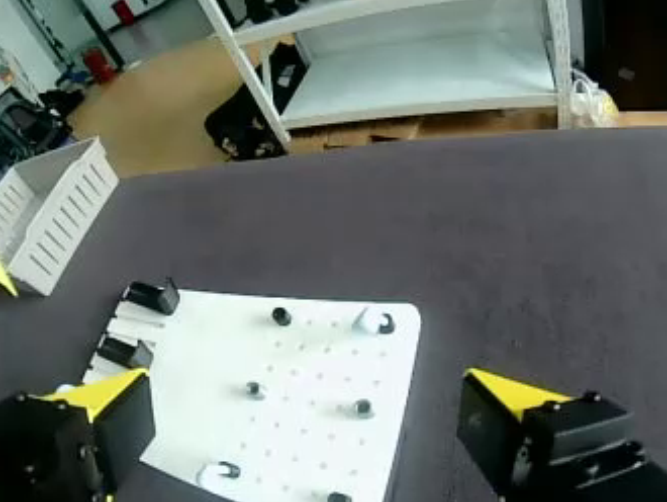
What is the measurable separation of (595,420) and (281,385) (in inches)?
9.71

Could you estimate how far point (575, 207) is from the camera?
0.974ft

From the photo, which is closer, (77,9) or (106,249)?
(106,249)

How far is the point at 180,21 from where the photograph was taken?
3.56 metres

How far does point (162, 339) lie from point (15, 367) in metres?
0.26

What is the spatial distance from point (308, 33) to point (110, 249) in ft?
5.44

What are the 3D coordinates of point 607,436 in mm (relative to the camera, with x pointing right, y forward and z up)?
(53, 65, -37)

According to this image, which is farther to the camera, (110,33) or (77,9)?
(110,33)

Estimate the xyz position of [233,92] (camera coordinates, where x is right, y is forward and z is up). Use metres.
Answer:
(-0.590, 2.364, 0.938)

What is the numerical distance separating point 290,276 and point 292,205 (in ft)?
0.28

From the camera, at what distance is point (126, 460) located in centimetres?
8.5

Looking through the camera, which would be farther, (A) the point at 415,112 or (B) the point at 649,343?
(A) the point at 415,112

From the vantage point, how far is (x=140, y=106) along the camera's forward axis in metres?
2.82

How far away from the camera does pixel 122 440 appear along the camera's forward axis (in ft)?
0.28

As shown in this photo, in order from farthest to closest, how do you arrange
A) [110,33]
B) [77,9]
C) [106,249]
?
[110,33] → [77,9] → [106,249]

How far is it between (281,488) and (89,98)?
4484 millimetres

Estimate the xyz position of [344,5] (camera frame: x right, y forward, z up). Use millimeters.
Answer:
(40, 1177, 764)

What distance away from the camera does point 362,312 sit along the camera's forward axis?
0.30 meters

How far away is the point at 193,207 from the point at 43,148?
221.3 centimetres

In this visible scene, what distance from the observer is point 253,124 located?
1728mm

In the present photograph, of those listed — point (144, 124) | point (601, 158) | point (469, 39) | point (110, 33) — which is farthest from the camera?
point (110, 33)

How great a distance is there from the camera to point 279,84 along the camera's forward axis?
1766 millimetres

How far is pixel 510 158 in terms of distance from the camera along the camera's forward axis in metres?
0.35
